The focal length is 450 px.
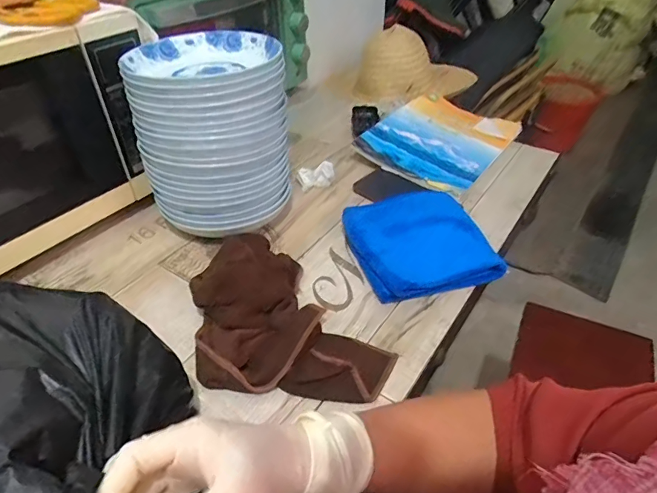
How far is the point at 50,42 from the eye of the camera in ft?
1.690

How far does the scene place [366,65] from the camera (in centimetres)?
108.7

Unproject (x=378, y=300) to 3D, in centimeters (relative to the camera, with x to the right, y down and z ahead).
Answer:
(6.1, 6.6, 55.1)

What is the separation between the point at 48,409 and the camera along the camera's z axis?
0.277 m

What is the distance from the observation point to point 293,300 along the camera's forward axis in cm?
53.1

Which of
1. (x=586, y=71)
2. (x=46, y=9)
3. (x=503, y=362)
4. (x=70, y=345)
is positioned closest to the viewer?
(x=70, y=345)

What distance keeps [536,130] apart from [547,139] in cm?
14.3

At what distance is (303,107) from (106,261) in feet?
1.920

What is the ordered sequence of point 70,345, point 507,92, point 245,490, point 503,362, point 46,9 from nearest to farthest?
point 245,490
point 70,345
point 46,9
point 503,362
point 507,92

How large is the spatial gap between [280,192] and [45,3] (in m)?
0.357

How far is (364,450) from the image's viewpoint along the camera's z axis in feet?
1.021

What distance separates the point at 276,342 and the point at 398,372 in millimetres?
134

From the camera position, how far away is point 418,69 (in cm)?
107.8

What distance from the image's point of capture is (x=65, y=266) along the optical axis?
23.78 inches

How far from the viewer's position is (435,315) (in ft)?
1.732

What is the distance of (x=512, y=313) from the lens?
1.389 m

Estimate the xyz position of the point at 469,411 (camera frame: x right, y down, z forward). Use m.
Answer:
(0.110, 0.129, 0.354)

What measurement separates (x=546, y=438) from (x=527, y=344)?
26.08 inches

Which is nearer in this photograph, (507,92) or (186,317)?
(186,317)

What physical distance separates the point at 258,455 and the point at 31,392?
0.145 m

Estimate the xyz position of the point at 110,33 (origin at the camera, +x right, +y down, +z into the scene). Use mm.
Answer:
(-264, -257, 547)

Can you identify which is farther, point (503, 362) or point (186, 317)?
point (503, 362)

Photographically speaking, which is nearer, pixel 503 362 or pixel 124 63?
pixel 124 63
